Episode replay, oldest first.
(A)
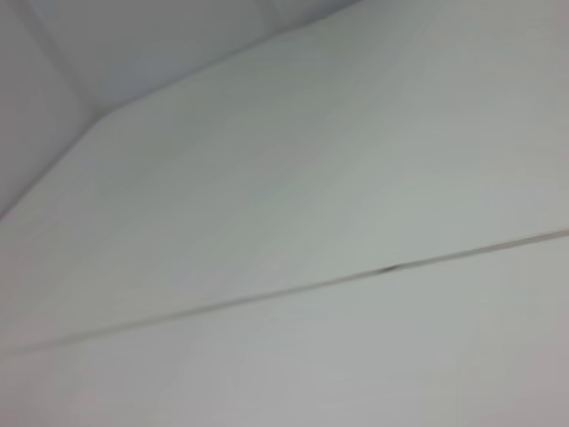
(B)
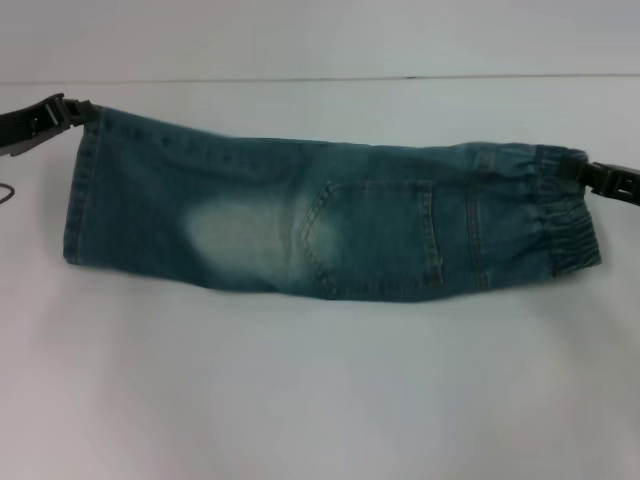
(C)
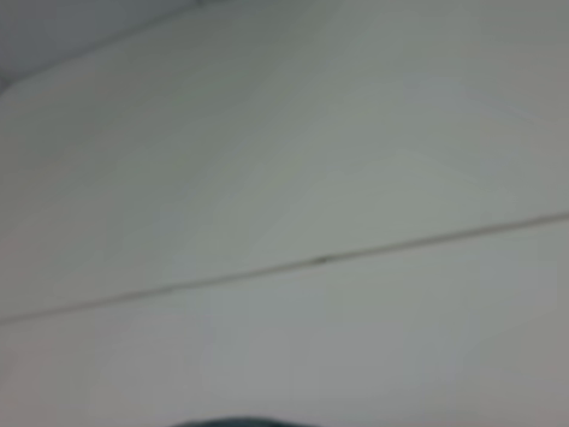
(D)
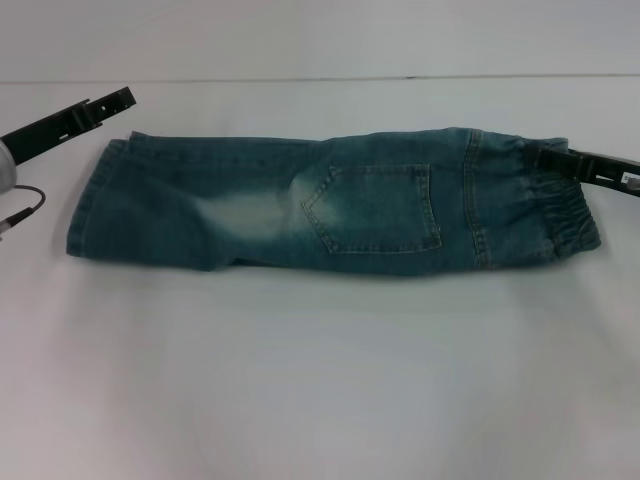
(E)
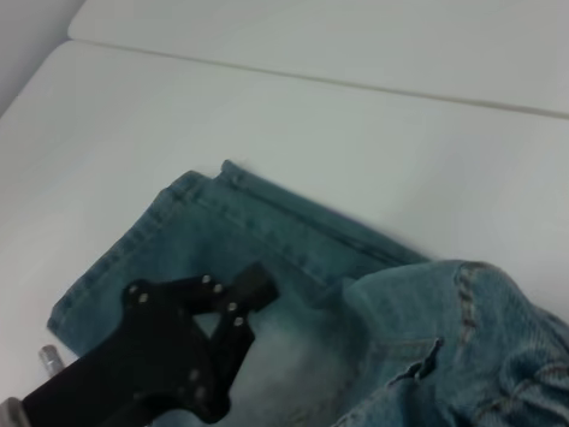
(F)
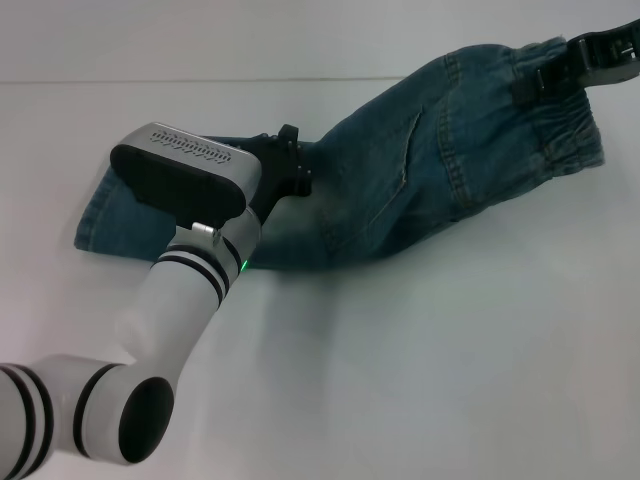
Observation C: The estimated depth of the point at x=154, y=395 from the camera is 14.5 inches.
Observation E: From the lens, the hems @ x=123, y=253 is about 23.1 inches away.
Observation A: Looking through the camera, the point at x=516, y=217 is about 15.7 inches away.
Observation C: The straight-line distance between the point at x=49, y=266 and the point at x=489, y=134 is 13.4 inches.
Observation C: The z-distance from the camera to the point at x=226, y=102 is 25.9 inches.
